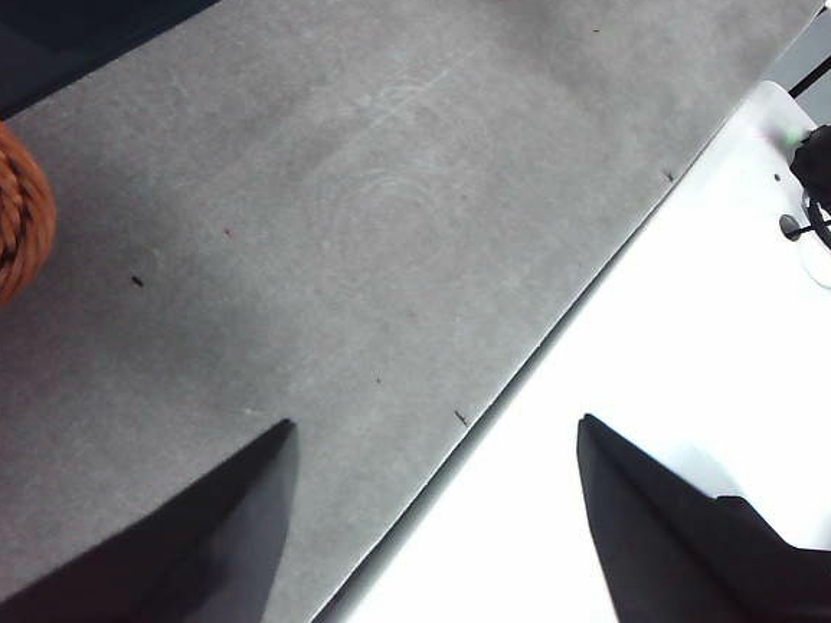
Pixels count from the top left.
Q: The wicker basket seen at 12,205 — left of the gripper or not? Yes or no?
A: Yes.
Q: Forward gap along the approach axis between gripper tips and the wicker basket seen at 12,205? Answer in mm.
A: Approximately 97 millimeters.
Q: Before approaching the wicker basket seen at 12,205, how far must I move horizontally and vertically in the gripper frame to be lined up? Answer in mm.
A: Left by 136 millimeters and up by 20 millimeters.
